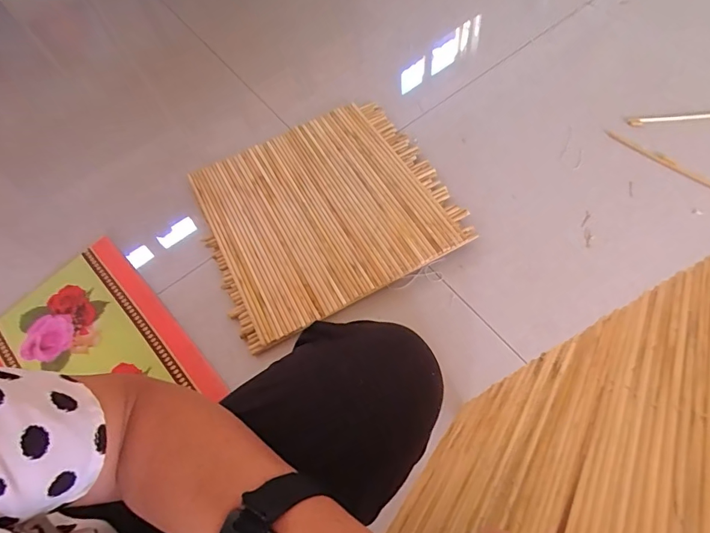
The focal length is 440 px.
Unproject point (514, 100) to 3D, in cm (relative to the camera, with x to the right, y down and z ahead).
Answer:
(36.7, -38.1, 101.3)

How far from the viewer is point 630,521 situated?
0.848 feet

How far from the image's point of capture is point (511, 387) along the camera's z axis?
1.861ft

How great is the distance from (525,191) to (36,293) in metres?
1.013

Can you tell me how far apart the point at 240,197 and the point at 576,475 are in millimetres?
838

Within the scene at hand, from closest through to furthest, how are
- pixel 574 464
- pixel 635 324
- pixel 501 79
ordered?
pixel 574 464 < pixel 635 324 < pixel 501 79

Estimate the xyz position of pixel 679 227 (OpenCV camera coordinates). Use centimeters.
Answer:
(60.3, -7.2, 82.1)

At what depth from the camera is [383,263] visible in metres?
0.836

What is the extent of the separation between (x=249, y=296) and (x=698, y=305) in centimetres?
67.7

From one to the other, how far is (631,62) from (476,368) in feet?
2.931

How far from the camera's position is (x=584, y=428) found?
0.362 metres

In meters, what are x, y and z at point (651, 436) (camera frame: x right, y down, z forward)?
(0.198, 0.113, 0.294)

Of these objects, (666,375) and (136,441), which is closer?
(136,441)

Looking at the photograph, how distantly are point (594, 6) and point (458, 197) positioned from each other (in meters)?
0.772

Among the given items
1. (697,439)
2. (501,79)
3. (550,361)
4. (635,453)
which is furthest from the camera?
(501,79)

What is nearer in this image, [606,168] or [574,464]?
[574,464]

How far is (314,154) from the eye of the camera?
1.016m

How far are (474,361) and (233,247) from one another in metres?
0.520

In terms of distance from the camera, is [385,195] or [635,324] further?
[385,195]

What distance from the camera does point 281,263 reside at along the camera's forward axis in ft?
2.849

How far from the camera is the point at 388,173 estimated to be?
3.140ft

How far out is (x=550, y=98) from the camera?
1.016m

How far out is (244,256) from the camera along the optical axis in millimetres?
891
